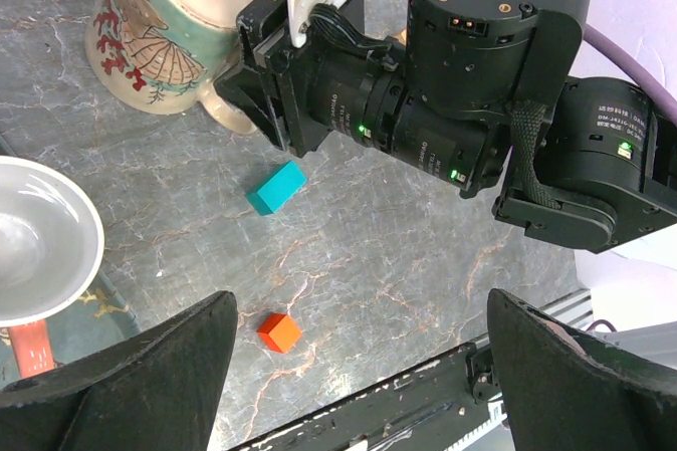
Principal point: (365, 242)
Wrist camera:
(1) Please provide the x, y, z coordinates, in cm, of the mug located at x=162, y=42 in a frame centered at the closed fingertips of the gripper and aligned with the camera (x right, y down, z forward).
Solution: -12.2, -14.0, 11.3
